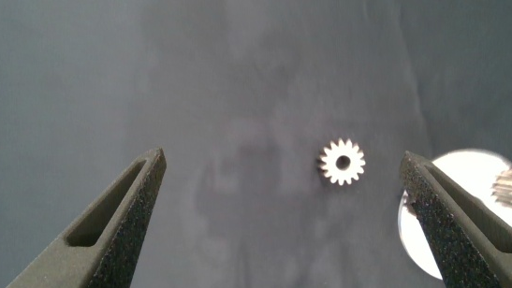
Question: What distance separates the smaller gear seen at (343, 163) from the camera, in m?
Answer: 0.294m

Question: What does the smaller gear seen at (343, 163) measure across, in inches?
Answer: 1.7in

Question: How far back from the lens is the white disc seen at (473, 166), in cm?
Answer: 31.2cm

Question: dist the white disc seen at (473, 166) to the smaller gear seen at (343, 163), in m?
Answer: 0.141m

